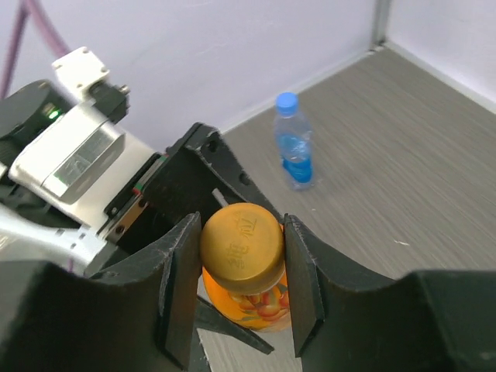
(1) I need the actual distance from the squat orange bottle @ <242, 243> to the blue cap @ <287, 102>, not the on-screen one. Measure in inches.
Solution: about 13.4 inches
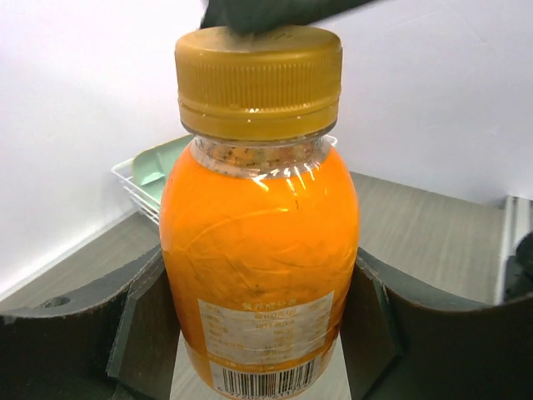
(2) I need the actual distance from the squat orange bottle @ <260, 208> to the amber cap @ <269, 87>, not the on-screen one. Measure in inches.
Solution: about 1.1 inches
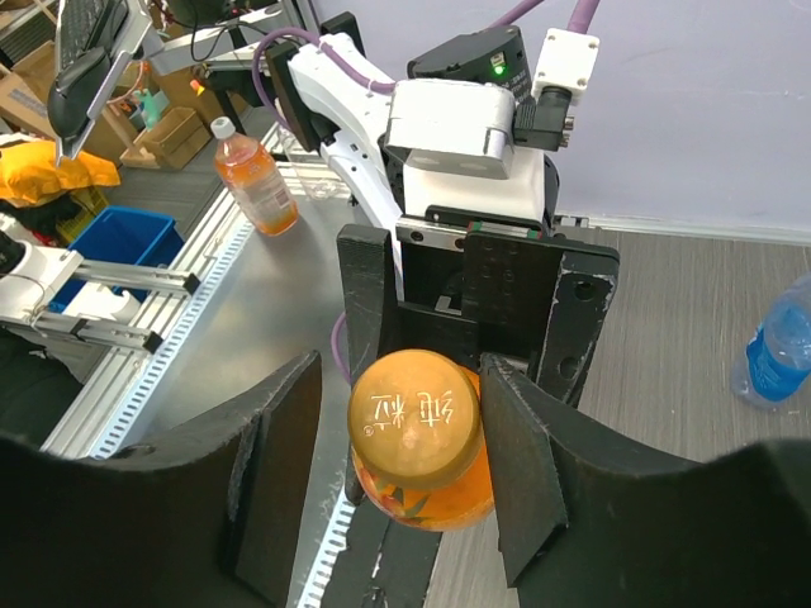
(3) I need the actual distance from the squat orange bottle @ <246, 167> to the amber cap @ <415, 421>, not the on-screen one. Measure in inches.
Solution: about 27.7 inches
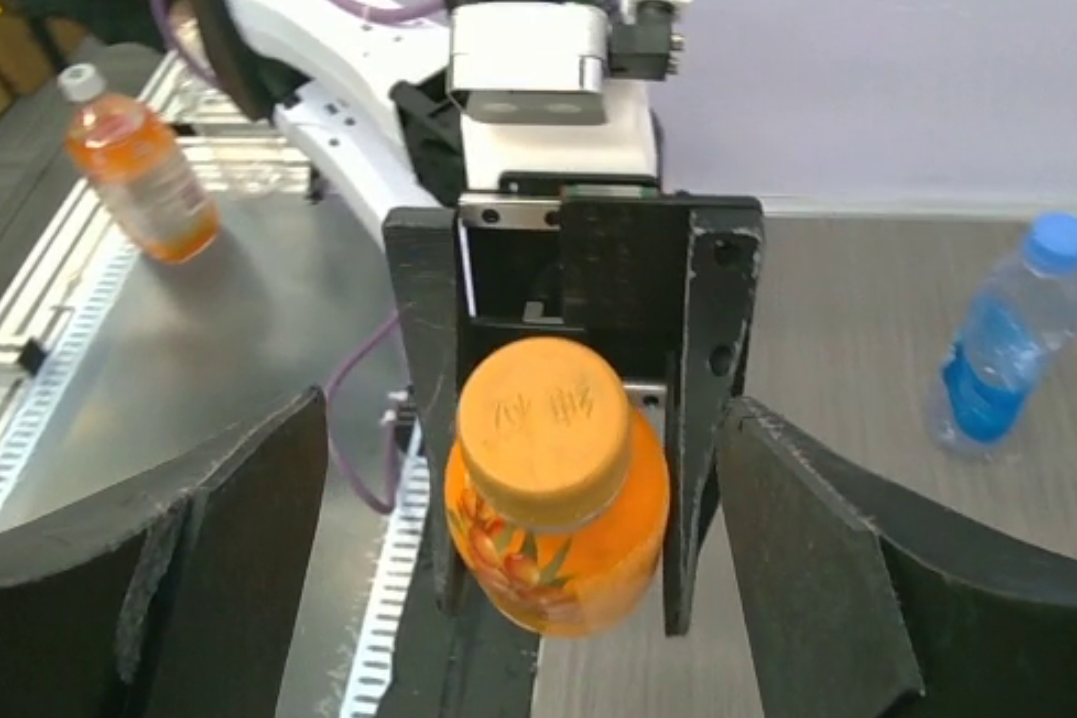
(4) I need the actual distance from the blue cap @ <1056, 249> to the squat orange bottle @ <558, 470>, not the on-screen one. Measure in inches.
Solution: about 16.6 inches
